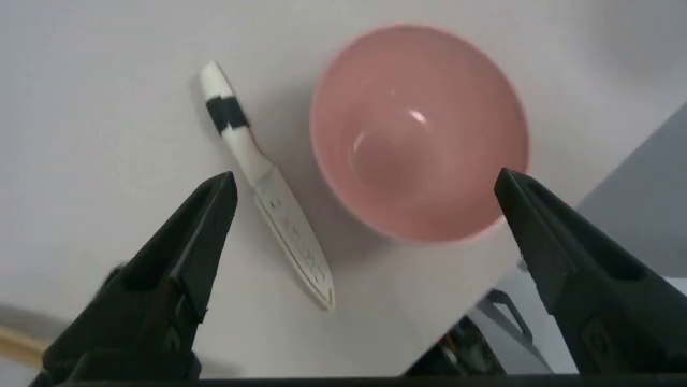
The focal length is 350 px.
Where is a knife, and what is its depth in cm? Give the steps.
Position in the image: (268, 194)
Endpoints: (202, 70), (334, 306)
Apparent span = √((334 − 202)² + (306 − 70)²) = 270 px
Actual span ≈ 20.6 cm
Depth = focal length × actual span / apparent span = 350 × 20.6 / 270 = 26.7 cm
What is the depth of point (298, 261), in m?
0.255
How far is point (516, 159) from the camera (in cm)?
23.3
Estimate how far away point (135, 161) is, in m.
0.256
